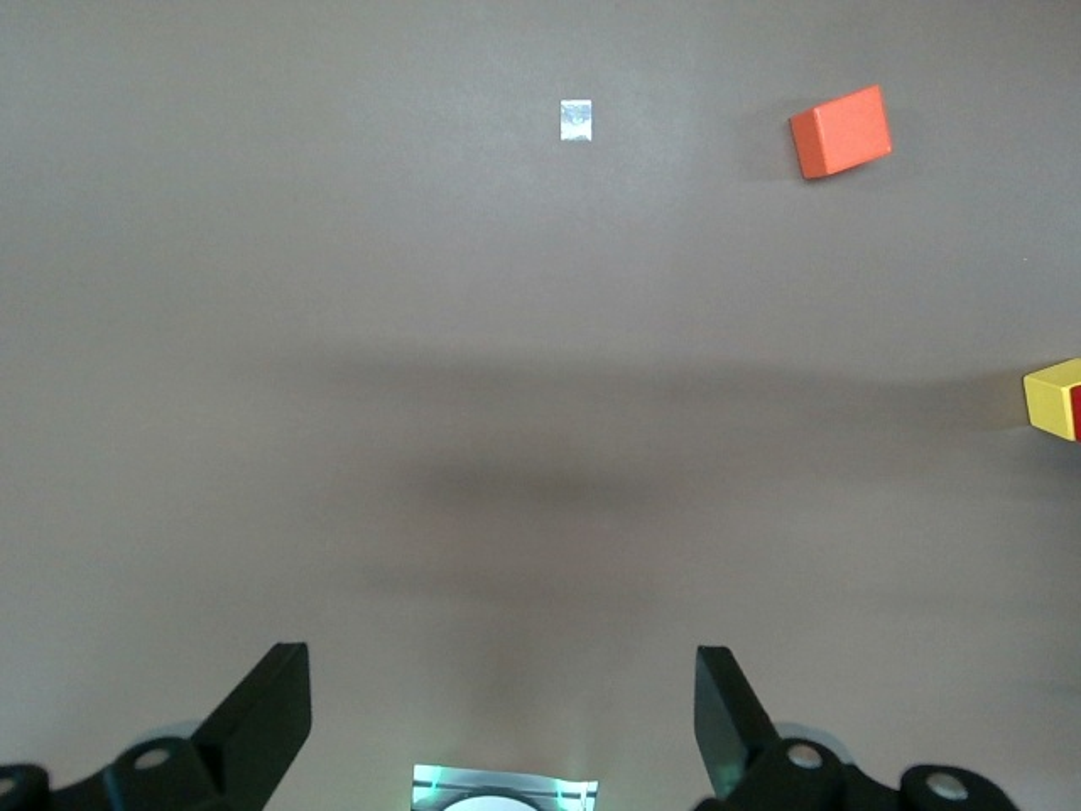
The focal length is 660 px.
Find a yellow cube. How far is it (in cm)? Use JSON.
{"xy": [1051, 397], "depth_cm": 54.7}
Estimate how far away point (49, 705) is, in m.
0.660
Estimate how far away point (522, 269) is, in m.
0.548
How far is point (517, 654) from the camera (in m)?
0.645
